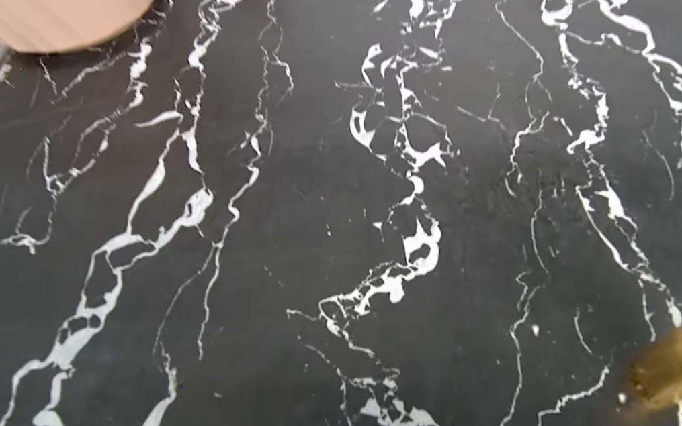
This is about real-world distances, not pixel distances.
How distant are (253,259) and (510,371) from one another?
0.112 metres

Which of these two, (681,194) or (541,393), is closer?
(541,393)

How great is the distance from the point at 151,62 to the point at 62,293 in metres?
0.140

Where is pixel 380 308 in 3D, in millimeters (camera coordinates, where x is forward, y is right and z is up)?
(177, 16, -36)

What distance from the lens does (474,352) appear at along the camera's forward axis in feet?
0.531

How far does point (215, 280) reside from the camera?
0.193 metres

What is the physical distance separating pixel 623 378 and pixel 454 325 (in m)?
0.063

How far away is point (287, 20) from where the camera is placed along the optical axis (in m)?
0.294

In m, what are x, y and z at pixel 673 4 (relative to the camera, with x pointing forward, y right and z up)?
(0.269, 0.211, 0.124)

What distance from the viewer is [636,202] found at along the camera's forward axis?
19.1 cm

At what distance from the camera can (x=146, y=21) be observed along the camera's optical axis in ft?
1.004

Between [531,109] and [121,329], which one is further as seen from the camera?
[531,109]

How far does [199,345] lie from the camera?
177 mm

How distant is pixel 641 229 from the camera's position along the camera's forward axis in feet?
0.598

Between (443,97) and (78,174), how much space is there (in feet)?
0.607

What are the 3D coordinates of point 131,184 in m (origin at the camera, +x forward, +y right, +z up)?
(0.228, -0.097, 0.012)

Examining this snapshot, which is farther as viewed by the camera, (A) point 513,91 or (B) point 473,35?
(B) point 473,35

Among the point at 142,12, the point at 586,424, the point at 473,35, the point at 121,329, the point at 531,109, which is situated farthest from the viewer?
the point at 142,12

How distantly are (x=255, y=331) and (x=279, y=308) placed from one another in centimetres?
1.2

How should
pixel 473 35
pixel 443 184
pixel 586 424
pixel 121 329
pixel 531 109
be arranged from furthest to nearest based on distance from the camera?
pixel 473 35 → pixel 531 109 → pixel 443 184 → pixel 121 329 → pixel 586 424

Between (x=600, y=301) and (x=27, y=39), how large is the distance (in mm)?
322

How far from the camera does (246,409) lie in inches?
6.34

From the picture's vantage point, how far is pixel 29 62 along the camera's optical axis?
0.955 feet
